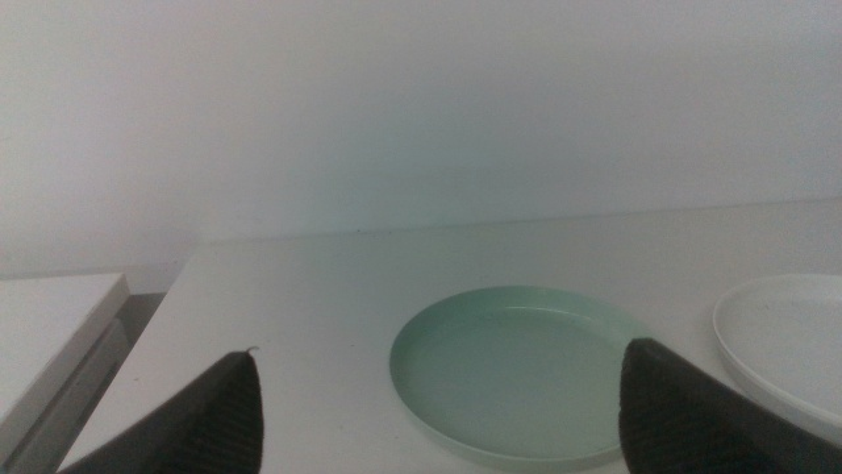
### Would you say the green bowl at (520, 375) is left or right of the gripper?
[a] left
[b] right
[b]

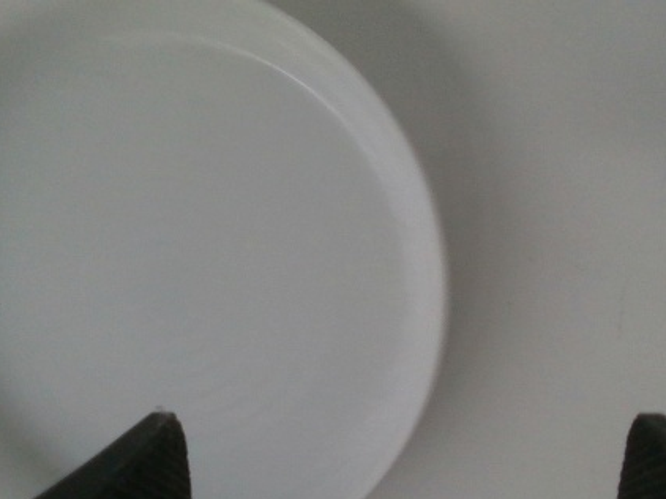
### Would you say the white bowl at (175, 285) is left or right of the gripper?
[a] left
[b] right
[a]

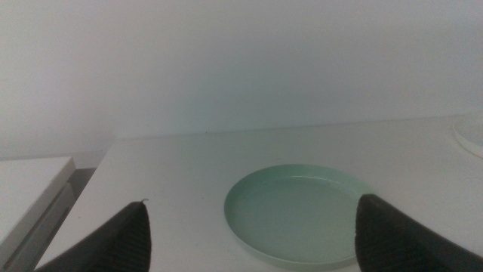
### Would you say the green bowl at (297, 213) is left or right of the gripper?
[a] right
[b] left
[a]

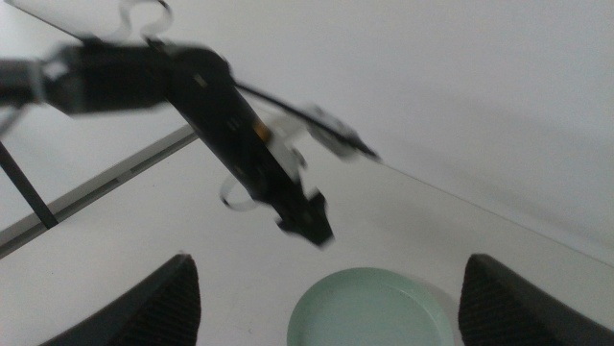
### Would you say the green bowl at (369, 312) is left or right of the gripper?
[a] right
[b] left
[a]

